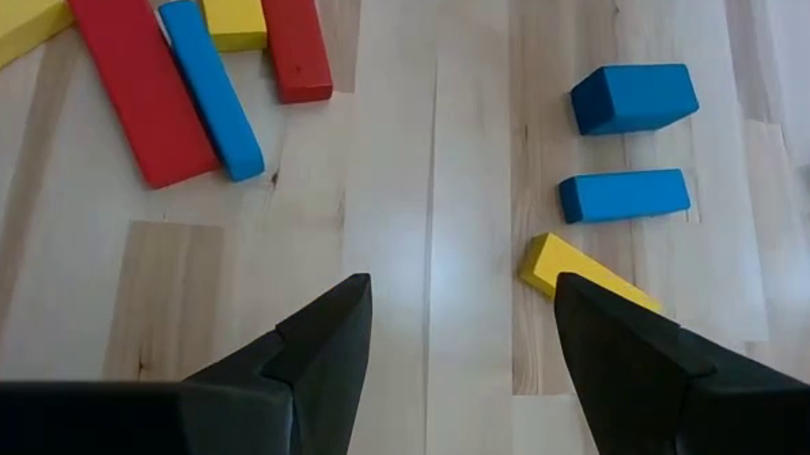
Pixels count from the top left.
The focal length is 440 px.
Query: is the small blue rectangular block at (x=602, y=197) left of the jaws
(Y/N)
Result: N
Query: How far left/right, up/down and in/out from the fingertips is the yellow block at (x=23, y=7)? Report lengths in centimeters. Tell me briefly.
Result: Approximately 16.9cm left, 7.3cm up and 9.7cm forward.
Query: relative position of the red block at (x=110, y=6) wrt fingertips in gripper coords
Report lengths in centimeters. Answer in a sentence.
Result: It's 14.1cm left, 7.5cm up and 10.7cm forward.
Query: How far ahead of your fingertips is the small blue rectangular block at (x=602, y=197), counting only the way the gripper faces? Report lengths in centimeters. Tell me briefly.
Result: Roughly 12.9cm.
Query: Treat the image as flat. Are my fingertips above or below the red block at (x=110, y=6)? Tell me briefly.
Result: The fingertips appear below the red block at (x=110, y=6) in the image.
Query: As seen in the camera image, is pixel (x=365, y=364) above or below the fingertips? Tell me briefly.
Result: Pixel (x=365, y=364) appears below the fingertips in the camera image.
